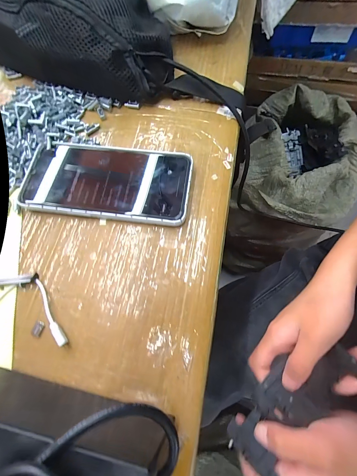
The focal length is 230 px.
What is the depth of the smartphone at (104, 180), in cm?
22.5
